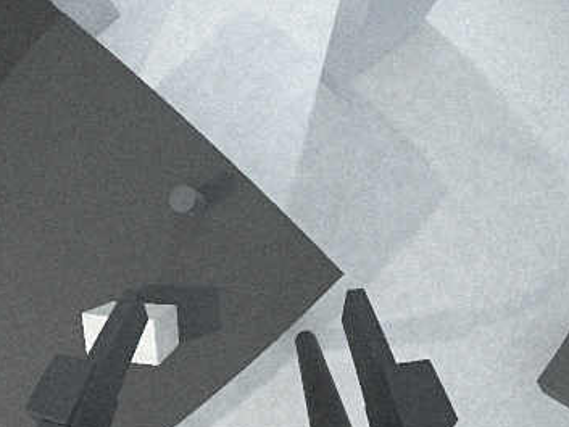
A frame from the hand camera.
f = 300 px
Is the distance from the camera to the point at x=39, y=313 smaller than the distance from the camera to the block near x=153, y=337?
A: No B: Yes
A
What depth would a depth sensor at the camera report for the cylinder near x=187, y=200?
A: 0.354 meters B: 0.567 meters
A
Need depth of the point at x=479, y=160 from the camera.
A: 2.035 meters B: 0.477 meters C: 1.255 meters D: 0.774 meters
C
Does the point at x=340, y=39 lie farther from the camera than the point at x=481, y=49?
A: Yes B: No
B
How far does the point at x=247, y=169 lie from the point of view of this shot?
A: 0.638 meters B: 0.335 meters C: 1.216 meters D: 0.176 meters
C
Compute the depth of the point at x=503, y=416 in camera coordinates.
A: 1.145 meters B: 0.550 meters
A
